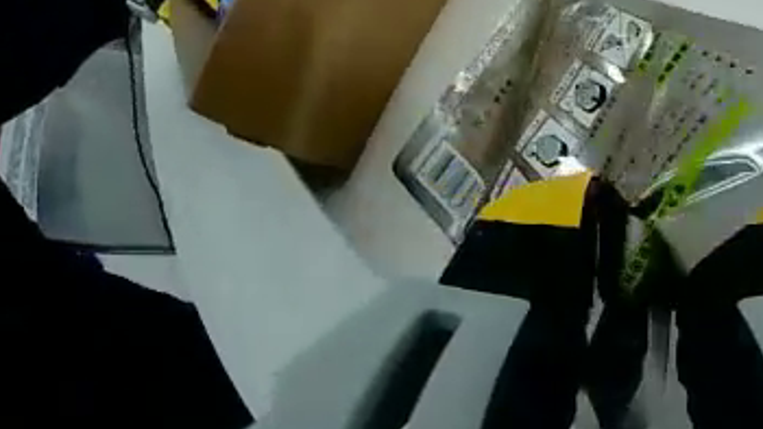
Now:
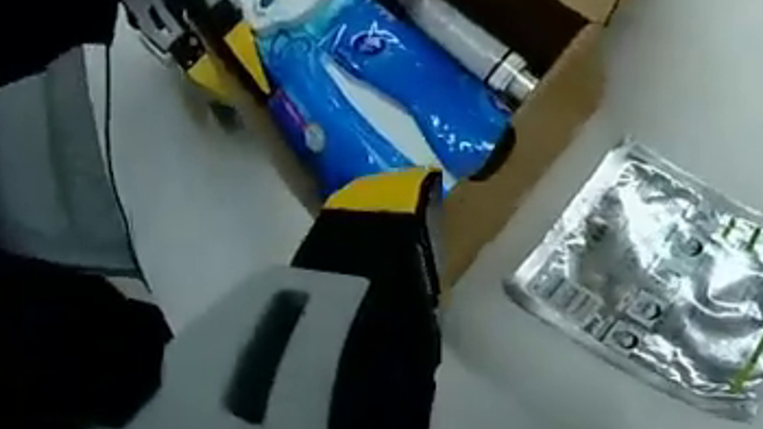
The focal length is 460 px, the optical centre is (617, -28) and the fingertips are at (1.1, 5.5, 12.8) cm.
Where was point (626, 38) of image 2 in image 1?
out of view
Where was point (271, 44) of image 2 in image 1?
out of view
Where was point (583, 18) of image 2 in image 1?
out of view
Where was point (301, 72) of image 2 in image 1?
out of view
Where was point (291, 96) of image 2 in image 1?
[224, 1]
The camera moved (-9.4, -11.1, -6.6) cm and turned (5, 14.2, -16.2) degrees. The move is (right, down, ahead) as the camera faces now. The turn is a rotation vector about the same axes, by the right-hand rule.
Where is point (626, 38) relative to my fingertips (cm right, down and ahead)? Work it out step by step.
In image 1: out of view, so can't triangulate
Depth by eye ≈ 30.7 cm
Right of the camera = (x - centre x) × depth / focal length = (626 - 617) × 30.7 / 460 = 0.6 cm
Down from the camera = (y - centre y) × depth / focal length = (38 - (-28)) × 30.7 / 460 = 4.4 cm
From the fingertips = (right, down, depth) - fingertips = (0.6, 4.4, 30.7) - (1.1, 5.5, 12.8) = (-0.5, -1.1, 17.9) cm
Would the fingertips close on that exact spot? no
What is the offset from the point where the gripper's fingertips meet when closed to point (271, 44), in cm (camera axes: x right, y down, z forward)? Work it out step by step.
In image 1: out of view, so can't triangulate
Depth by eye ≈ 22.7 cm
Right of the camera ≈ -21.9 cm
Down from the camera ≈ 4.6 cm
From the fingertips = (right, down, depth) - fingertips = (-21.9, 4.6, 22.7) - (1.1, 5.5, 12.8) = (-23.0, -0.9, 9.9) cm
Would the fingertips close on that exact spot? no
